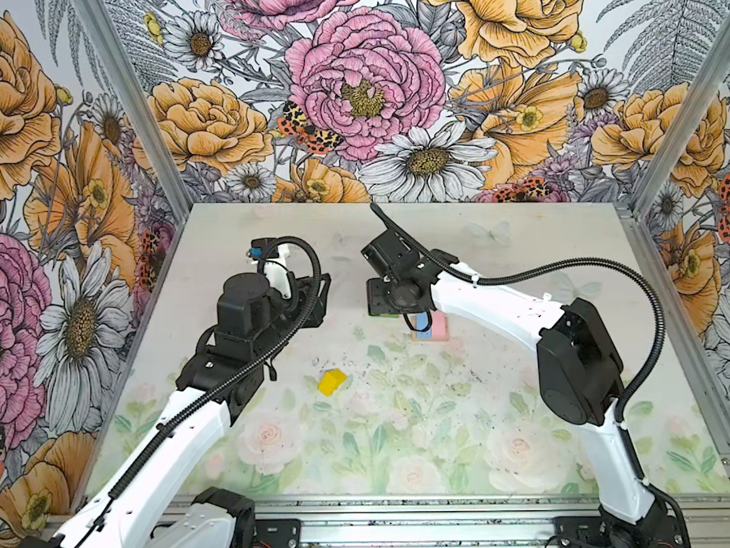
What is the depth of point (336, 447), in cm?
84.9
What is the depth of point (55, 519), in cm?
78.4
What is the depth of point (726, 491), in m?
0.82
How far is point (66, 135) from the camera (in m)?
0.82
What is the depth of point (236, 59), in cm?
96.0
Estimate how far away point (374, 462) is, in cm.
83.7
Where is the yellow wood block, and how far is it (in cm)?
(334, 379), 91.9 cm
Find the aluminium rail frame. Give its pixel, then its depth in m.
(390, 533), 0.788 m
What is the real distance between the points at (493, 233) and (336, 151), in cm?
43.0
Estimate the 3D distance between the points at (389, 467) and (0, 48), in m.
0.88
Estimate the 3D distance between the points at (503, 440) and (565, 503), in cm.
14.1
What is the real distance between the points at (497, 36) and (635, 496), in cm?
81.2
